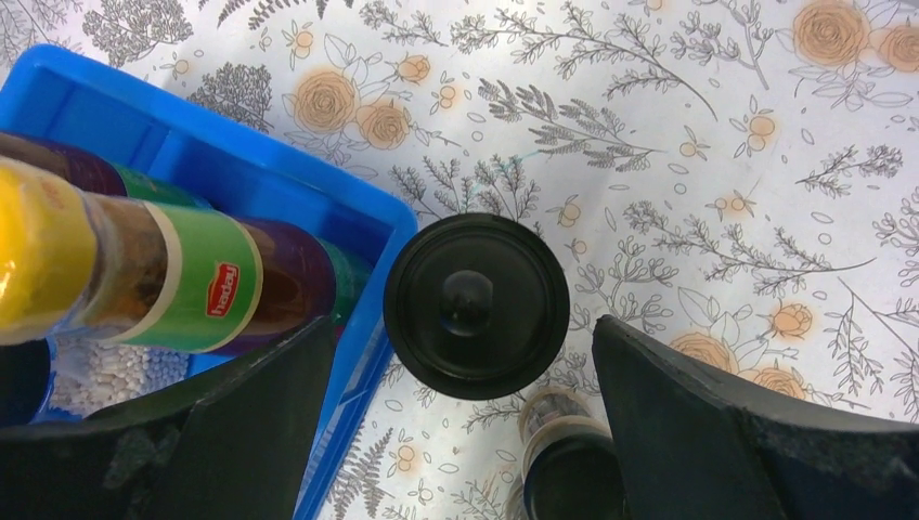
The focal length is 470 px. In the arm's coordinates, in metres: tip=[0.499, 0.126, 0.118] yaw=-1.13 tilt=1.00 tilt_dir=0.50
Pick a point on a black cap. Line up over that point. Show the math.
Black cap: at (477, 287)
Going straight down, the gripper lands at: (461, 322)
Error right in the picture ≈ 0.008 m
Error up in the picture ≈ 0.007 m
Picture right, in the arm's axes = (cos(yaw), sin(yaw)) = (cos(-1.13), sin(-1.13)) = (0.427, -0.904)
Picture up, in the arm's axes = (-sin(yaw), cos(yaw)) = (0.904, 0.427)
Move = error right · picture right + error up · picture up = 0.008 · (0.427, -0.904) + 0.007 · (0.904, 0.427) = (0.010, -0.004) m
Target = tip + move = (0.499, 0.126) + (0.010, -0.004) = (0.509, 0.122) m
Distance to move = √(0.010² + (-0.004)²) = 0.011 m
Lined up before the move (within 0.02 m)? 0.011 < 0.02, so yes
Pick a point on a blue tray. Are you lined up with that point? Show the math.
Blue tray: at (72, 102)
Going straight down, the gripper lands at: (461, 322)
Error right in the picture ≈ -0.192 m
Error up in the picture ≈ 0.105 m
Picture right, in the arm's axes = (cos(yaw), sin(yaw)) = (cos(-1.13), sin(-1.13)) = (0.427, -0.904)
Picture up, in the arm's axes = (-sin(yaw), cos(yaw)) = (0.904, 0.427)
Move = error right · picture right + error up · picture up = -0.192 · (0.427, -0.904) + 0.105 · (0.904, 0.427) = (0.013, 0.218) m
Target = tip + move = (0.499, 0.126) + (0.013, 0.218) = (0.512, 0.344) m
Distance to move = √(0.013² + 0.218²) = 0.218 m
Lined up (within 0.02 m)? 0.218 ≥ 0.02, so no
